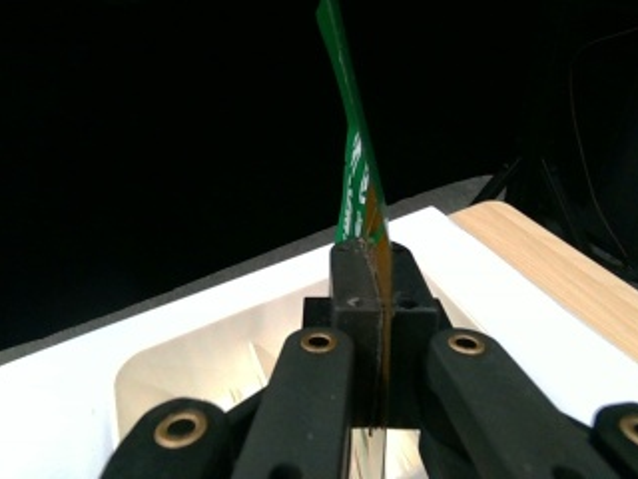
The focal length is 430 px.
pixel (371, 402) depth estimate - 7.9 centimetres
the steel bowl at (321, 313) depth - steel bowl not visible
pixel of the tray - (160, 376)
